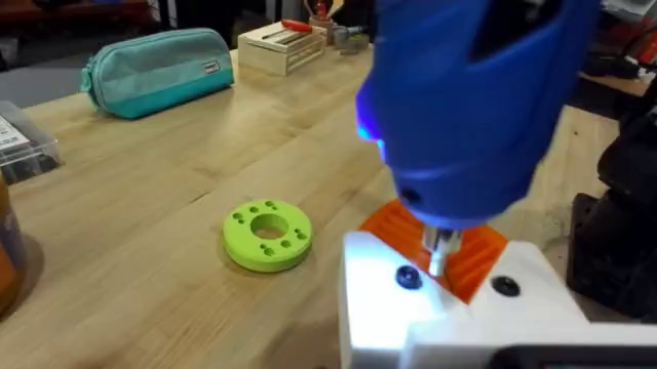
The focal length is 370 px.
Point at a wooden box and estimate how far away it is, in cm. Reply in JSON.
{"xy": [287, 46], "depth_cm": 69.8}
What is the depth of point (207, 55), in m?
0.593
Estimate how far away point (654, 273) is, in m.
0.379
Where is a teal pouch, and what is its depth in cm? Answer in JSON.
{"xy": [155, 68], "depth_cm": 53.2}
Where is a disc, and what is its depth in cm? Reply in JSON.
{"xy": [267, 235], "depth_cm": 37.9}
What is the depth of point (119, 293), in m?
0.312
